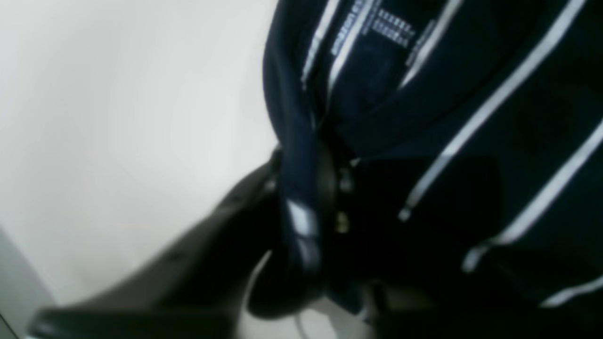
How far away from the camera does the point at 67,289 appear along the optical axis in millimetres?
193

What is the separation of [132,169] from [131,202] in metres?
0.02

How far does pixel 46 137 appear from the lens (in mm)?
155

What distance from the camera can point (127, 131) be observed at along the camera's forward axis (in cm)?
13.2

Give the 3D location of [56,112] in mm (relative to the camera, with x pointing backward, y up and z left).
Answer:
(-146, 35, 144)

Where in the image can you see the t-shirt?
[470,70]

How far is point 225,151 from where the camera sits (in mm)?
118

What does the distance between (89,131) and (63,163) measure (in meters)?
0.04

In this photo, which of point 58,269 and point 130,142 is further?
point 58,269

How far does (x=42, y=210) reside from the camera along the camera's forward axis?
6.99 inches

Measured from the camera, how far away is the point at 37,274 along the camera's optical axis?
8.04 inches

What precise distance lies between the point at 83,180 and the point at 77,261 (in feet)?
0.23

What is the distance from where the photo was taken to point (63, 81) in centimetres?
13.8

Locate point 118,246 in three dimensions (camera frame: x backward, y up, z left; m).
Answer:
(-0.159, -0.046, 0.118)

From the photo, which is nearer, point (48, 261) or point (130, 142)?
point (130, 142)

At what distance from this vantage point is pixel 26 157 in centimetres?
16.7

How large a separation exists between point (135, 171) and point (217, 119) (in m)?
0.06
